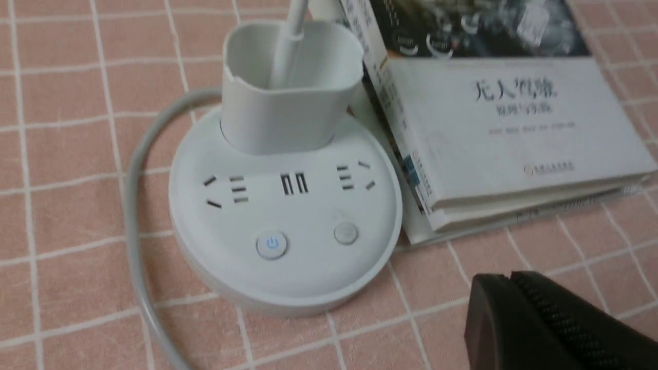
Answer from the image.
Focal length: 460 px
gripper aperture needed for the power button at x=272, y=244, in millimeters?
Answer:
About 16 millimeters across.
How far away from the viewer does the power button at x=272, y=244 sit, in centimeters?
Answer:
24.4 centimeters from the camera.
